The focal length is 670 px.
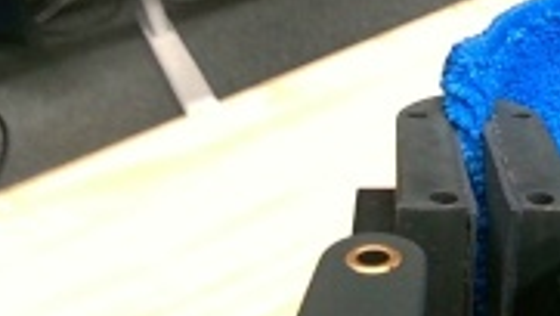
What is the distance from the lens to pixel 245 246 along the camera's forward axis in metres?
0.27

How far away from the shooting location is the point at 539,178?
0.262 ft

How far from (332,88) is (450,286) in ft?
0.86

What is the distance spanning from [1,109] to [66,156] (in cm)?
25.2

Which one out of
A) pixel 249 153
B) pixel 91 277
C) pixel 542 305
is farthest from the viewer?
pixel 249 153

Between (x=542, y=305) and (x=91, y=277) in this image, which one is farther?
(x=91, y=277)

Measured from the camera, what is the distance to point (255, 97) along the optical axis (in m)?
0.34

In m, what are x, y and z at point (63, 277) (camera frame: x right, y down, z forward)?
(-0.081, 0.045, 0.280)

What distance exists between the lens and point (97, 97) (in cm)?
148.6

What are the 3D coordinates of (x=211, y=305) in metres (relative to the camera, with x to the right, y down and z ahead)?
(-0.023, 0.053, 0.256)

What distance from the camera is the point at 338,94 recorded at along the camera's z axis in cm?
33.3

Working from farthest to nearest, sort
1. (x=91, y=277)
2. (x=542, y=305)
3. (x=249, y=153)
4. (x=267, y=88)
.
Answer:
(x=267, y=88)
(x=249, y=153)
(x=91, y=277)
(x=542, y=305)

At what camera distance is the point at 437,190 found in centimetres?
8.1

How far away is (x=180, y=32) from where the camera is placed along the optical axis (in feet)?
5.33

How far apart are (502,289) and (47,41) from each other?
1734 millimetres

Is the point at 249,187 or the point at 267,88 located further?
the point at 267,88

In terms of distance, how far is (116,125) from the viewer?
140.9 centimetres

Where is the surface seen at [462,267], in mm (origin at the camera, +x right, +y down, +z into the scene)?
(22, 13, 79)

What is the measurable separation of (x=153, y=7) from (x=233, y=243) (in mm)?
1321

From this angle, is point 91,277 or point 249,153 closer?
point 91,277

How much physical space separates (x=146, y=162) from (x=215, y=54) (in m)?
1.24

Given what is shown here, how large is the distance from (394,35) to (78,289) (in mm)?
202

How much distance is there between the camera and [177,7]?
1.72 m
